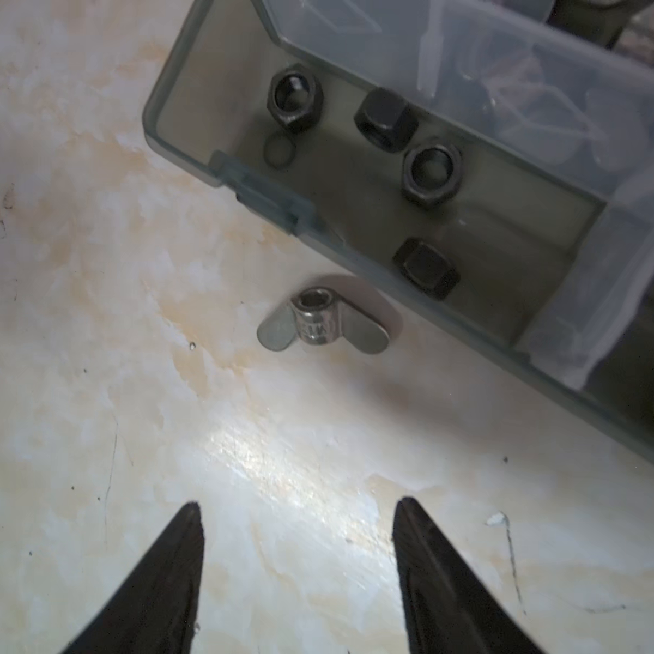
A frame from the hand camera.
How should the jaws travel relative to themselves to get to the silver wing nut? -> right by 0.1 inches; up by 0.9 inches; forward by 2.4 inches
